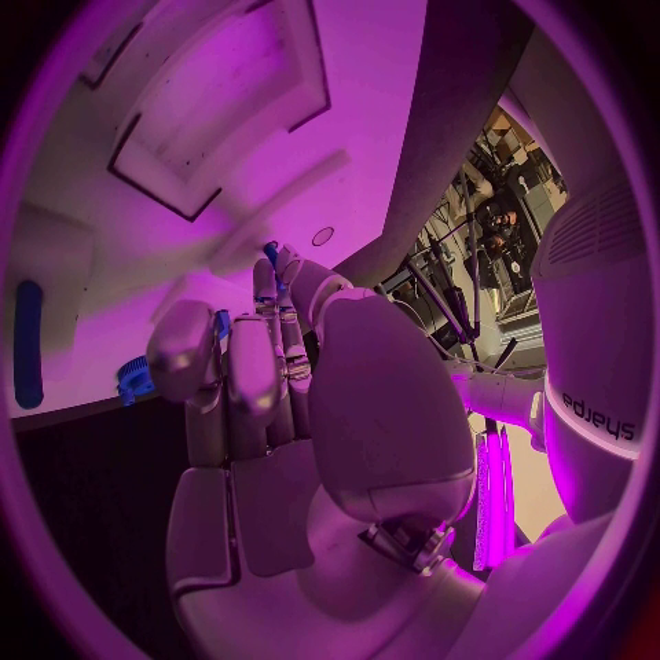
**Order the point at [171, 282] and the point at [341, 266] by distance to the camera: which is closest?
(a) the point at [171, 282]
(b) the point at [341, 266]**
a

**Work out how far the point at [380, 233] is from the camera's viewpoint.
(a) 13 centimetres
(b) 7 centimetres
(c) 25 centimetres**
c

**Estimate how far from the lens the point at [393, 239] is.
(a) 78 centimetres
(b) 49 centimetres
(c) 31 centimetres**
c

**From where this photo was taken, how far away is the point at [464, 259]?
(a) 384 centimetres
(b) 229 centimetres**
b

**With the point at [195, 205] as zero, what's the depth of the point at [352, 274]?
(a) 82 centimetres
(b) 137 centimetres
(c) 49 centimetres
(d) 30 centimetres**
d

